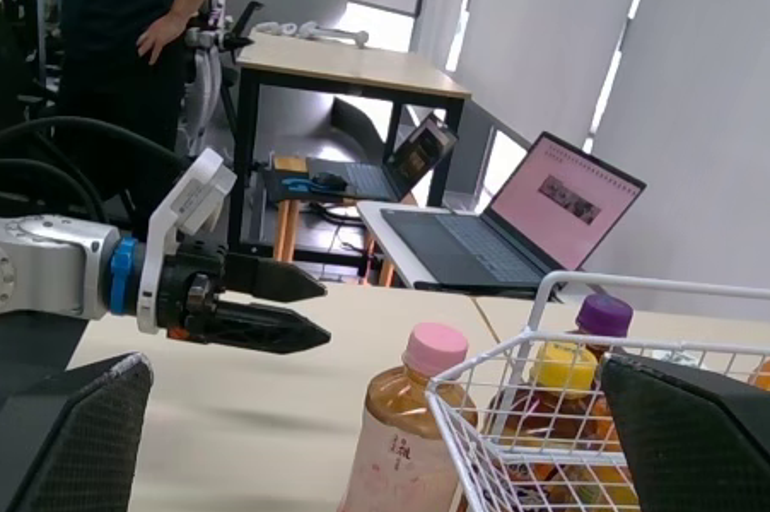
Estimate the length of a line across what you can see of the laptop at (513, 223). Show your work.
Actual size ≈ 38.5 cm
Edges: (425, 267), (620, 172)
Size in pixels = √((620 − 425)² + (267 − 172)²) = 217 px
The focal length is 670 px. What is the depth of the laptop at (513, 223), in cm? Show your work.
Distance = focal length × actual size ÷ size in pixels = 670 × 38.5 ÷ 217 = 118.9 cm
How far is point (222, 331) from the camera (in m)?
0.389
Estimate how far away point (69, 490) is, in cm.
7.2
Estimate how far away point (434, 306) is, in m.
0.710
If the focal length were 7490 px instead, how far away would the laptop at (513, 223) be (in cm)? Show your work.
Distance = focal length × actual size ÷ size in pixels = 7490 × 38.5 ÷ 217 = 1328.9 cm
